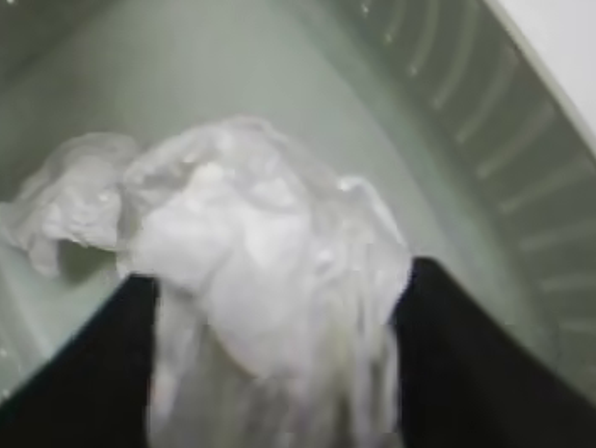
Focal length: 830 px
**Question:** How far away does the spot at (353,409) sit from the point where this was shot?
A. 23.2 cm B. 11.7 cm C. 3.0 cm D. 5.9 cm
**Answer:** B

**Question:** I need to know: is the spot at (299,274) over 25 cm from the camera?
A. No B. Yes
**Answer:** A

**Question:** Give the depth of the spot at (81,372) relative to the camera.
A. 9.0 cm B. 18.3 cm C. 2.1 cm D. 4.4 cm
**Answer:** A

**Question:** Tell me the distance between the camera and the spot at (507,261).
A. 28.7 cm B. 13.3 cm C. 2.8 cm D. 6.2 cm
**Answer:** A

